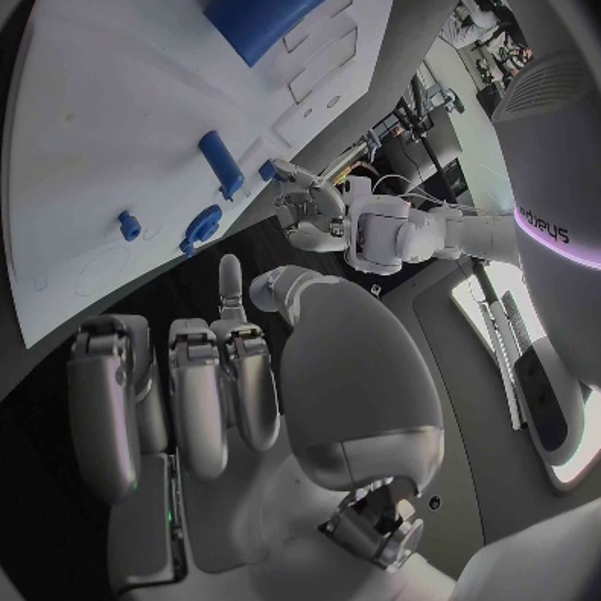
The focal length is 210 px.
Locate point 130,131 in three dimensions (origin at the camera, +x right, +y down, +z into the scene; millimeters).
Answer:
(-80, -66, 62)

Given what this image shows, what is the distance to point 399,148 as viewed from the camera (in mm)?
1359

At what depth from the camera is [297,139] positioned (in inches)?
10.49

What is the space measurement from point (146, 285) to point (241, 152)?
0.795ft

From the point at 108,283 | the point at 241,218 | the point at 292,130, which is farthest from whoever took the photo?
the point at 241,218

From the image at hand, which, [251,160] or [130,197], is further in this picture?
[251,160]

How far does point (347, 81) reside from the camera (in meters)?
0.20

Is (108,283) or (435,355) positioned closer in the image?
(108,283)

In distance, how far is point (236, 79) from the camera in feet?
0.34

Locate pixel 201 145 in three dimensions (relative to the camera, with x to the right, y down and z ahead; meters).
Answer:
(-0.067, -0.087, 0.115)

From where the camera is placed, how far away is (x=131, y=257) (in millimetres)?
172

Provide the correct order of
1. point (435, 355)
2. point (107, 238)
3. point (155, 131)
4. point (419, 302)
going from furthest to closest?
point (419, 302)
point (435, 355)
point (107, 238)
point (155, 131)

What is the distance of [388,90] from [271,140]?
0.37m

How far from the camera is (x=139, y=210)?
11.5 cm

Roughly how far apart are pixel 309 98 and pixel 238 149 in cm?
9.1

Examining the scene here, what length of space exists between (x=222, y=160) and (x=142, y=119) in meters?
0.06

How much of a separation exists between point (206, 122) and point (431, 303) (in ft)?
9.52

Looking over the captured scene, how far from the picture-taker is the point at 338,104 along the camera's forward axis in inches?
9.72

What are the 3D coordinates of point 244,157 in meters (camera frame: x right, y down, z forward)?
(-0.063, -0.133, 0.208)

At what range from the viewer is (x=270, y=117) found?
179 mm

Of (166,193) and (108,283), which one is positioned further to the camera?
(108,283)

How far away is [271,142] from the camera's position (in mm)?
226
